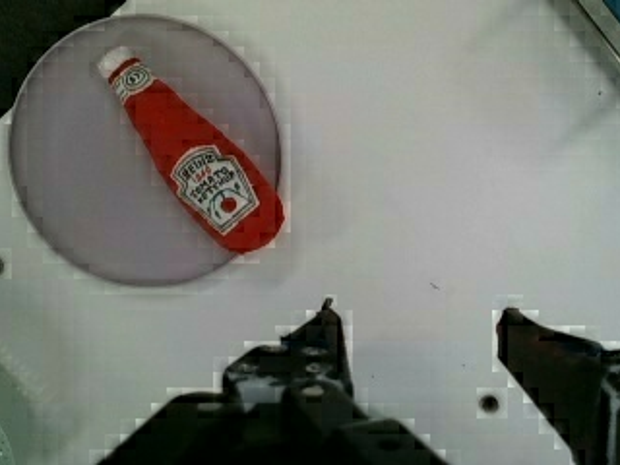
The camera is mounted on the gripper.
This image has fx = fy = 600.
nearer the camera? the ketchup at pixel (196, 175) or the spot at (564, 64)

The ketchup at pixel (196, 175) is nearer.

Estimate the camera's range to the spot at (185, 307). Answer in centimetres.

Looks like 52 centimetres.

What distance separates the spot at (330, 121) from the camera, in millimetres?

Somewhere near 514 millimetres.

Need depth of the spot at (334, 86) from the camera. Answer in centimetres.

About 51 centimetres.

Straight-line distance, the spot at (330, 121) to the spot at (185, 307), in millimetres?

roughly 205 millimetres

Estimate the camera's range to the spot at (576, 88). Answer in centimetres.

Looks like 53 centimetres.

